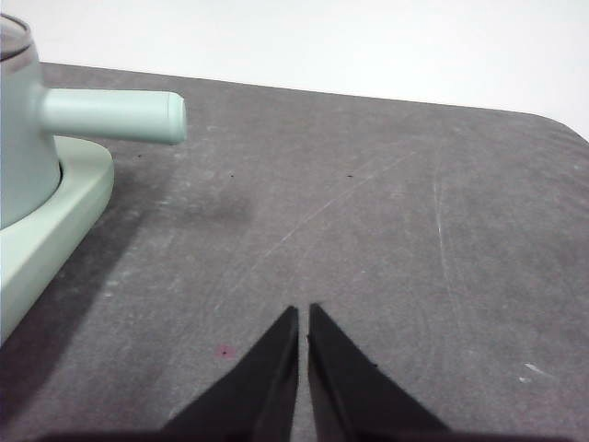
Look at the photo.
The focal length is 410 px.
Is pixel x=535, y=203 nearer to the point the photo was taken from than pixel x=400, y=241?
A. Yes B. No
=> B. No
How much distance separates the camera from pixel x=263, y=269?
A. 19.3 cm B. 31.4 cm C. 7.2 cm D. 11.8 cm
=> B. 31.4 cm
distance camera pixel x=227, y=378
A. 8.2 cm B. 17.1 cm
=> A. 8.2 cm
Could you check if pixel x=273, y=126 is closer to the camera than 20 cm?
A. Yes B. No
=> B. No
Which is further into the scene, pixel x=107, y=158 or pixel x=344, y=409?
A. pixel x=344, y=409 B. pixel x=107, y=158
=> B. pixel x=107, y=158
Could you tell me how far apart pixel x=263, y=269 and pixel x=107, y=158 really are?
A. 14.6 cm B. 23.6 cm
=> A. 14.6 cm
